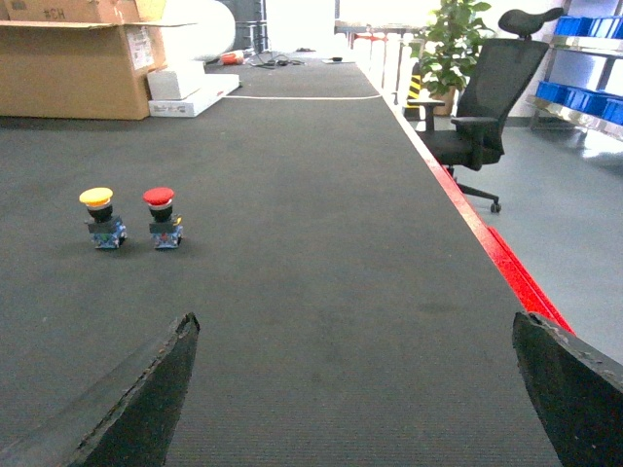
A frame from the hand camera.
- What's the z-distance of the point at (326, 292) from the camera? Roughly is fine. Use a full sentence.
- From the lens, the point at (326, 292) is about 46 cm away.
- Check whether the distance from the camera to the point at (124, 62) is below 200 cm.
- yep
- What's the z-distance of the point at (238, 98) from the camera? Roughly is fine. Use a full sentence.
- Seen from the camera, the point at (238, 98) lies at a depth of 140 cm.
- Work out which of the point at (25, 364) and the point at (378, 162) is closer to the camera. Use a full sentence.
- Of the point at (25, 364) and the point at (378, 162), the shallower in depth is the point at (25, 364).
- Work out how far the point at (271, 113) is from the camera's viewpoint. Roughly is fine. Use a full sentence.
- Measured from the camera, the point at (271, 113) is 122 cm away.
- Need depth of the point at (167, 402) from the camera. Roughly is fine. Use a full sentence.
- As far as I can tell, the point at (167, 402) is 8 cm from the camera.
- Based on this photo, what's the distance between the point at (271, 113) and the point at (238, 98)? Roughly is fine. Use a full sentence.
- The point at (271, 113) and the point at (238, 98) are 25 cm apart.
